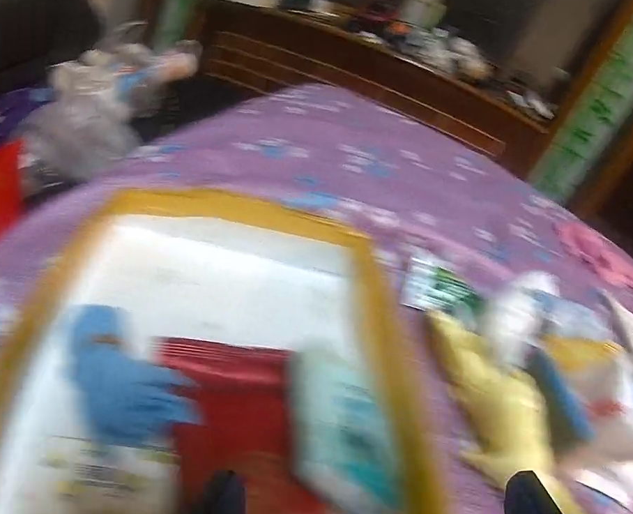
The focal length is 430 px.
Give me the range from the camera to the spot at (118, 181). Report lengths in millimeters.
306
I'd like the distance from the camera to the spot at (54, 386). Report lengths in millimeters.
178
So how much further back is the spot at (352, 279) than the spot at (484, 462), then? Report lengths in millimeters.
95
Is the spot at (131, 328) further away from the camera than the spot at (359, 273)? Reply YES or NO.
NO
